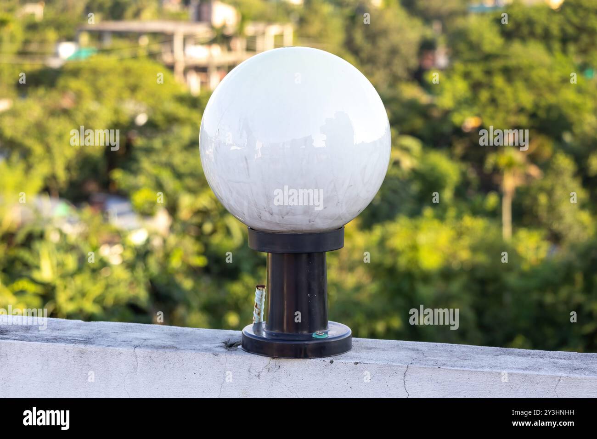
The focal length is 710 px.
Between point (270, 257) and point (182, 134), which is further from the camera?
point (182, 134)

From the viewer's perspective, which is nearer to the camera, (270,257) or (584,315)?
(270,257)

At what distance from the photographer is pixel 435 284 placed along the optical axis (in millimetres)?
11430

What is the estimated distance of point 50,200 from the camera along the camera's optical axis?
17.4 meters

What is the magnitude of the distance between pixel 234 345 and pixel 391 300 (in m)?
9.50

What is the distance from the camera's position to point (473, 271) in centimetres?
1198

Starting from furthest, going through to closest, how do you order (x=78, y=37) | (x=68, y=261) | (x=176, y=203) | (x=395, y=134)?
(x=78, y=37) → (x=395, y=134) → (x=176, y=203) → (x=68, y=261)

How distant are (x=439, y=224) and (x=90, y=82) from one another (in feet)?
53.7

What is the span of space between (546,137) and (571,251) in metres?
17.3

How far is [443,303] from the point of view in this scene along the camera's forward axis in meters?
10.7

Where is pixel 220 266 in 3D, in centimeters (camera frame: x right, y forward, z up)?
(-149, 1360, -89)

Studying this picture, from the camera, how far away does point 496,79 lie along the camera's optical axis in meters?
27.4

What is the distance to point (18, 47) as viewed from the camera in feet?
116

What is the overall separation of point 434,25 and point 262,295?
53588mm

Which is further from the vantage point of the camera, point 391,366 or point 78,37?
point 78,37

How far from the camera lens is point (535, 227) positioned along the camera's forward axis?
20.6 meters

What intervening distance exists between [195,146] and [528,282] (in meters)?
10.9

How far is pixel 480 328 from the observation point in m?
10.8

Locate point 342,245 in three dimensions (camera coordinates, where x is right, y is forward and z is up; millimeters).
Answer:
(107, 1743, -65)

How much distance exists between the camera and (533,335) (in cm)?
1017

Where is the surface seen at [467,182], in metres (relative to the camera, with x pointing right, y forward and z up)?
(5.98, 25.20, 1.31)

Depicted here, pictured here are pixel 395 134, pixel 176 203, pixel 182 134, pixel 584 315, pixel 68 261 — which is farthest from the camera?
pixel 395 134
